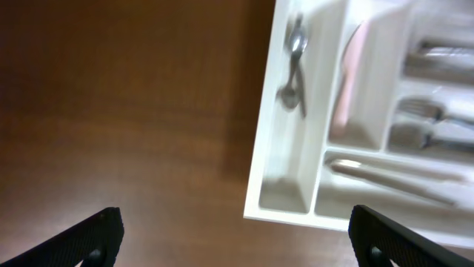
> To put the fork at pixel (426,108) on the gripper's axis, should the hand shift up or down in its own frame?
In the gripper's own frame, pointing straight at the fork at pixel (426,108) requires the gripper to move down.
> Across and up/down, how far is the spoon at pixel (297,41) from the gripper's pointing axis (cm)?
Move the gripper 8.5cm to the right and 3.9cm up.
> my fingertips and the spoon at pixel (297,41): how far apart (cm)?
31.3cm.
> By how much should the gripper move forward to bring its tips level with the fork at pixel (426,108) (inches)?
That'd be 10.3in.
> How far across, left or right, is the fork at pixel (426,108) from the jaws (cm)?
27.8cm to the right.
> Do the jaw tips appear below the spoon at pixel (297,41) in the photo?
Yes.
